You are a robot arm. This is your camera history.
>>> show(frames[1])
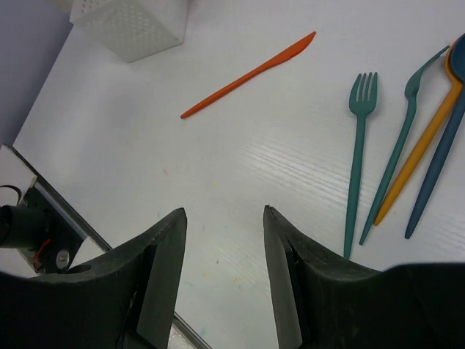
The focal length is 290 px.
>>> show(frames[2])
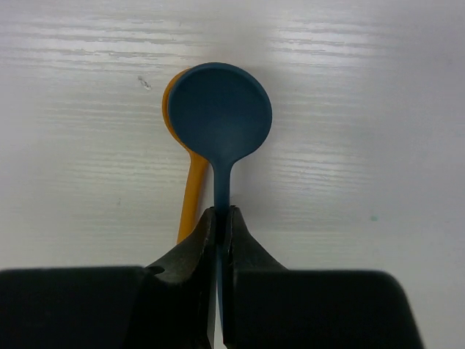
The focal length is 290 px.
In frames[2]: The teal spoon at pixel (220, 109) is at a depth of 4.8 inches.
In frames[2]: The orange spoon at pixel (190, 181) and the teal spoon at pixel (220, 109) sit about 1.8 inches from each other.
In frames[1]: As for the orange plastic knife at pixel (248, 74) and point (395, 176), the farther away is the orange plastic knife at pixel (248, 74).
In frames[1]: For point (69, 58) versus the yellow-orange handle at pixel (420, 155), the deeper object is point (69, 58).
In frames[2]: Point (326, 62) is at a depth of 5.4 inches.
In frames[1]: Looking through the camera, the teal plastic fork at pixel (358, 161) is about 10.0 inches away.
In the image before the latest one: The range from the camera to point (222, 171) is 13.0 inches.
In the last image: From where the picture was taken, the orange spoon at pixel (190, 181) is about 6.0 inches away.
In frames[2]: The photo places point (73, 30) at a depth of 5.2 inches.
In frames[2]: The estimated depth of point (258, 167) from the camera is 6.2 inches.
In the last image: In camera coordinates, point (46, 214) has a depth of 6.7 inches.
